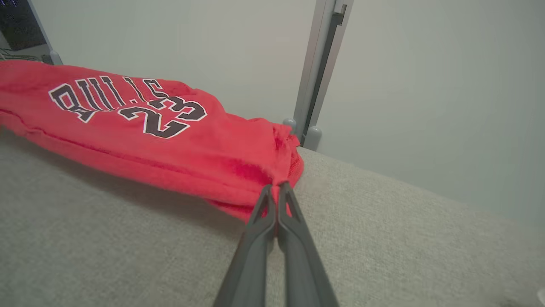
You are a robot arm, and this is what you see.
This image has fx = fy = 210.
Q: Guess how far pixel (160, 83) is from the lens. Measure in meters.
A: Estimated at 0.330 meters.
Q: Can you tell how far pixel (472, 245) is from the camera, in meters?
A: It's 0.191 meters away.
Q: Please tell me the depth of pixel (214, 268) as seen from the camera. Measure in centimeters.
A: The depth is 13.7 centimeters.
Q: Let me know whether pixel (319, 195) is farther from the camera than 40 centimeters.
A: no
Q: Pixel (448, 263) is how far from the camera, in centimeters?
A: Its depth is about 16.9 centimeters.
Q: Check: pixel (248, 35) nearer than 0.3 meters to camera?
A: no
